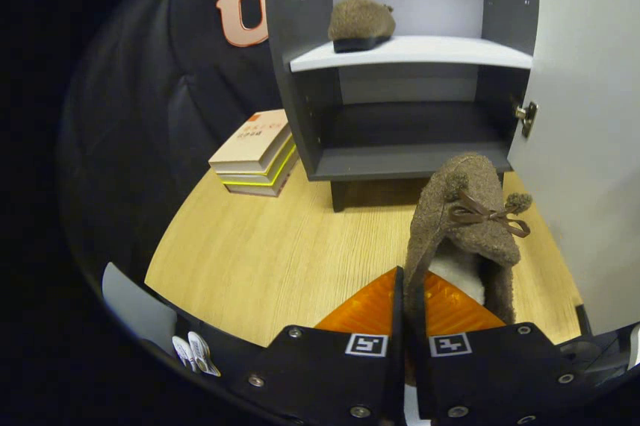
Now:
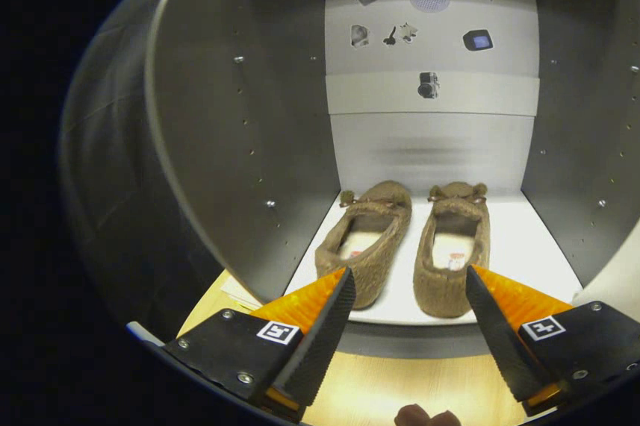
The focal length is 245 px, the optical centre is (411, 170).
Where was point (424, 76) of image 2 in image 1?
out of view
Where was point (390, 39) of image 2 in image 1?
out of view
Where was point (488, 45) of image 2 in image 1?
out of view
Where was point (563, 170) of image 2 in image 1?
[503, 6]
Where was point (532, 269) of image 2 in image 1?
[491, 50]
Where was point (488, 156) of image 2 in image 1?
[451, 12]
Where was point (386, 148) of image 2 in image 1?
hidden
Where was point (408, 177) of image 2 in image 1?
hidden
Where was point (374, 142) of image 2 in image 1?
hidden
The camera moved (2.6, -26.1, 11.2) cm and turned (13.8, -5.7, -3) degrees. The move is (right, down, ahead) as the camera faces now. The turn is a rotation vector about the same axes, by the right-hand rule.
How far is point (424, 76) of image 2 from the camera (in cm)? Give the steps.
In image 1: out of view, so can't triangulate
Estimated depth: about 34.7 cm
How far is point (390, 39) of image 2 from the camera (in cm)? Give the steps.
In image 1: out of view, so can't triangulate
Estimated depth: about 32.3 cm
